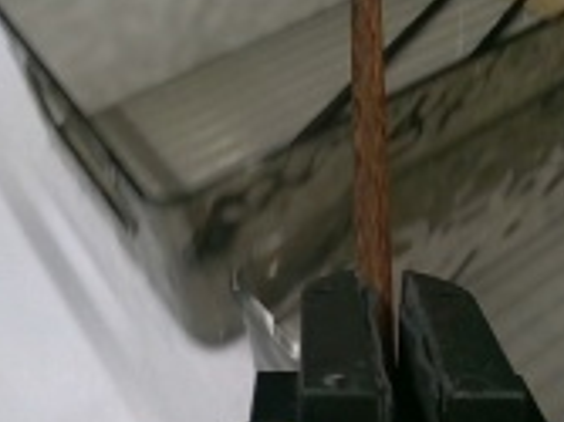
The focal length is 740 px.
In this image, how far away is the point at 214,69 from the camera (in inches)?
14.53

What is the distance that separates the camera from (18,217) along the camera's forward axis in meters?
0.32

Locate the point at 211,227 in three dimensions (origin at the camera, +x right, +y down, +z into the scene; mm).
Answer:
(-20, 5, 214)

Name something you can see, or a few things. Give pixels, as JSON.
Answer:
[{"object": "chopstick", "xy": [369, 126]}]

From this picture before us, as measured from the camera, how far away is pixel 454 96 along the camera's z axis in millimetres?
242

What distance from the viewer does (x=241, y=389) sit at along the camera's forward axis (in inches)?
9.70

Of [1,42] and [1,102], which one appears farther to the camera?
[1,42]

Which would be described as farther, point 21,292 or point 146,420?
point 21,292

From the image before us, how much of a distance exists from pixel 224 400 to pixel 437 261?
3.41 inches

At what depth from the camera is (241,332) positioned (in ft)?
0.86

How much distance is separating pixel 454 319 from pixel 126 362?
0.20 meters

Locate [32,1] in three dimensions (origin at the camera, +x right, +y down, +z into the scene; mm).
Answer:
(-101, -84, 308)

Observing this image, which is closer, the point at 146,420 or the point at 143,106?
the point at 146,420

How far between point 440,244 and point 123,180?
4.12 inches

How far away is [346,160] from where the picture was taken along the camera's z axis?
23.0 centimetres

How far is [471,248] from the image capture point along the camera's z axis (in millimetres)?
258

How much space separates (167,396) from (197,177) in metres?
0.11

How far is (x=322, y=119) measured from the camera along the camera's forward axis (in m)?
0.34
